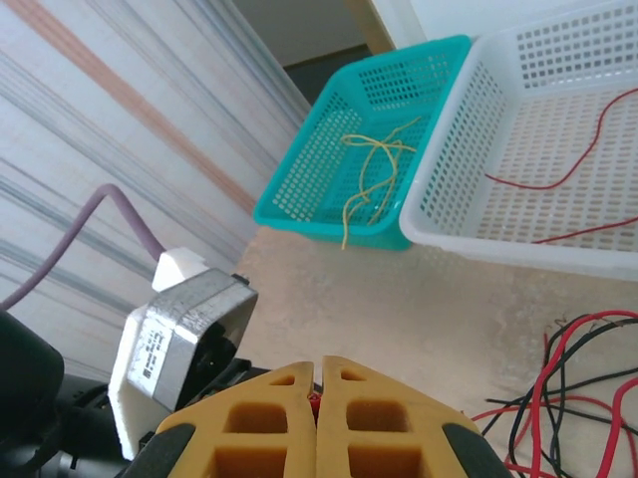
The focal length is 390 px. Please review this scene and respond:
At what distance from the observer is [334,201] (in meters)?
0.683

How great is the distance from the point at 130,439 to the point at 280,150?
78.1cm

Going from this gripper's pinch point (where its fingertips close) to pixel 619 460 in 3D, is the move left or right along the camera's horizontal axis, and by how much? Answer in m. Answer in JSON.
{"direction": "right", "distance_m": 0.242}

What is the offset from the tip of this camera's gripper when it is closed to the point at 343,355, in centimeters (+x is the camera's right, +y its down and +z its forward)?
(3.4, 12.1, 41.9)

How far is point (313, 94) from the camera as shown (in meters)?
2.770

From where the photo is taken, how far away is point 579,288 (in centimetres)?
39.6

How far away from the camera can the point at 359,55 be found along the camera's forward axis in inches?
105.39

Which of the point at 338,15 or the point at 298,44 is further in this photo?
the point at 298,44

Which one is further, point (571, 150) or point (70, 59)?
point (70, 59)

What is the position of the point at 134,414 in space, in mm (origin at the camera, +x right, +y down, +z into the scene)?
(-73, 71, 155)

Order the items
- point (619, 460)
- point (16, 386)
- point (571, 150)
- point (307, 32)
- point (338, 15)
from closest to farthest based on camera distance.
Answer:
point (16, 386)
point (619, 460)
point (571, 150)
point (338, 15)
point (307, 32)

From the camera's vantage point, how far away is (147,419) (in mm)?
162

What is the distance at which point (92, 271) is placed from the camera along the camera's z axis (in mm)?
641

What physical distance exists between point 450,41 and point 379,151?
0.200m

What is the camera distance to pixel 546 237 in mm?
437

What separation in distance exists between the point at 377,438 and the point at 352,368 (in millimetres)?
24

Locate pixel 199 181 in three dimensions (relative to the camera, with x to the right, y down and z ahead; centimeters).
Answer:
(-22.6, -10.6, 76.0)

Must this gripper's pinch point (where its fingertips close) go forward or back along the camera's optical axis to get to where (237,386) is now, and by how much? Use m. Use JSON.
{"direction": "back", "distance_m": 0.017}

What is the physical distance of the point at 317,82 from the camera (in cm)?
283.9

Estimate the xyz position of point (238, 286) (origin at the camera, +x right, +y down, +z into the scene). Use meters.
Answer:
(-0.031, 0.020, 0.159)

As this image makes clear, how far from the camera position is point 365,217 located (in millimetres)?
619

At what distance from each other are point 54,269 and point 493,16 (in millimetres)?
781

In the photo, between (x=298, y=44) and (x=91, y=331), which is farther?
(x=298, y=44)

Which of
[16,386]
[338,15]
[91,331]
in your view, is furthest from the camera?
[338,15]

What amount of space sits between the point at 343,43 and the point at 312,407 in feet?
9.956

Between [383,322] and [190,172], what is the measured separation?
46.7cm

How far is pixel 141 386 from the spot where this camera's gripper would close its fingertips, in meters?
0.081
